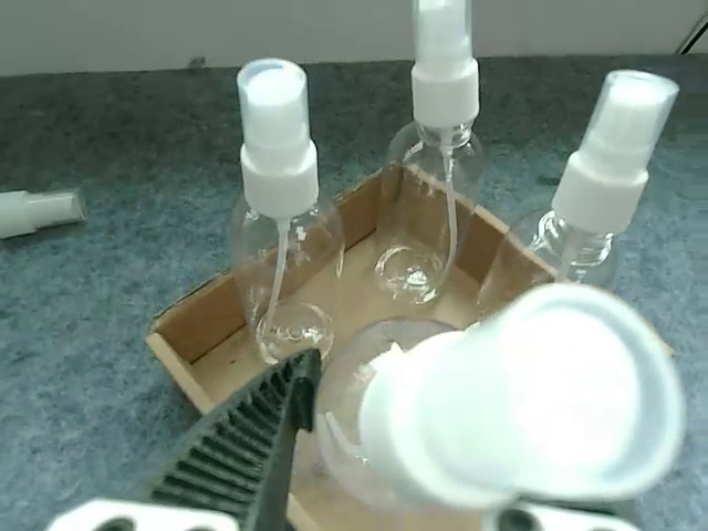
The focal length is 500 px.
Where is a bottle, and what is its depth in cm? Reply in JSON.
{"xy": [285, 227], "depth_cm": 15.7}
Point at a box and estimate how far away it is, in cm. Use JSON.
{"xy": [200, 340], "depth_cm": 22.2}
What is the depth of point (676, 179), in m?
0.327
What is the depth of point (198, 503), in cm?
7.3
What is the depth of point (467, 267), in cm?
26.7
